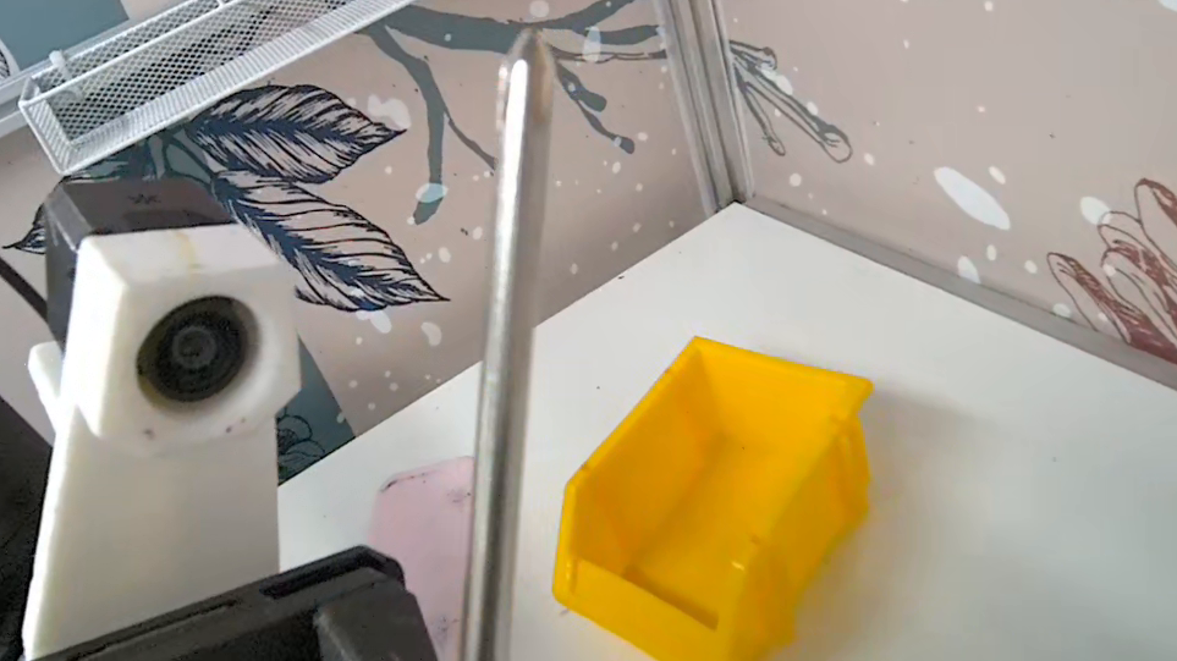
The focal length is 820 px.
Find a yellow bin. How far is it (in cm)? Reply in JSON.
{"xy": [714, 501], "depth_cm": 53.8}
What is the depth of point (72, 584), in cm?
15.1
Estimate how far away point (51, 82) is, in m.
0.598
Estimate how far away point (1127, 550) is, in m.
0.421
